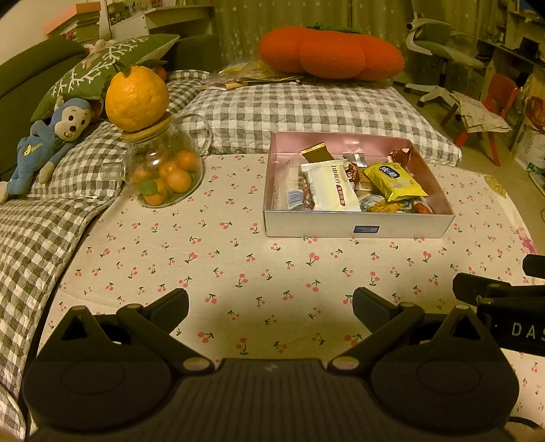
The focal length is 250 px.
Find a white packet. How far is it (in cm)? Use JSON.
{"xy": [332, 185], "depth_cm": 30.4}
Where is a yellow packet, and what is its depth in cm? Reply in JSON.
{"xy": [396, 180], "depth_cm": 30.5}
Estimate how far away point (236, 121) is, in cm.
42.3
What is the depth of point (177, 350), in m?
0.064
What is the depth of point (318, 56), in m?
0.415
